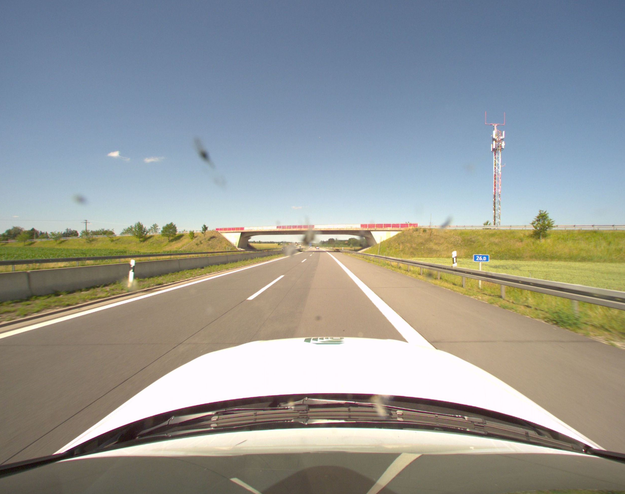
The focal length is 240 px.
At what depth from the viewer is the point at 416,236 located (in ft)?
159

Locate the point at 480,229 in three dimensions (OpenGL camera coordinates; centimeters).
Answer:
(3214, 331, -4553)

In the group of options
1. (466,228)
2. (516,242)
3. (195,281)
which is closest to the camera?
(195,281)

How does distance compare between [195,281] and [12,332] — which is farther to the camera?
[195,281]

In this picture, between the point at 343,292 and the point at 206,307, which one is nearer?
the point at 206,307

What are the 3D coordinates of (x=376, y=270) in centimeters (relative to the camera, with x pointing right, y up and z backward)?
(407, -144, -1535)

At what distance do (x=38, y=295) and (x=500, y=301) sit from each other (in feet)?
41.6

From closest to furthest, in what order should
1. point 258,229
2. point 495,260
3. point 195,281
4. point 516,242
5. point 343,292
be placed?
1. point 343,292
2. point 195,281
3. point 495,260
4. point 516,242
5. point 258,229

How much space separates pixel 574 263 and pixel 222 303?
132 feet

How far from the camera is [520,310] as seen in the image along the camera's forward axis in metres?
5.40

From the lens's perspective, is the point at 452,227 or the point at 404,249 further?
the point at 452,227

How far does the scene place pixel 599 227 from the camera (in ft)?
133

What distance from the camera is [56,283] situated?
25.8 feet

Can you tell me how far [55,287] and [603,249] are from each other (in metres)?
53.9

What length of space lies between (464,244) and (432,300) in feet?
143

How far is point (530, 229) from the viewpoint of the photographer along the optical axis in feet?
134

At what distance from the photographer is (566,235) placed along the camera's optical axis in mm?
36640

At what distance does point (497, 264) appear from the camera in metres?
29.7

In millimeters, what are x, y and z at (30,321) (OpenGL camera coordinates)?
(-6248, -1628, -5669)

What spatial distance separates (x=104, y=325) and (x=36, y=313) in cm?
267

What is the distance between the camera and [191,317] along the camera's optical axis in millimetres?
5594

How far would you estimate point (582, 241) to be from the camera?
114 ft

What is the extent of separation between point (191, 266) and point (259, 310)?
448 inches
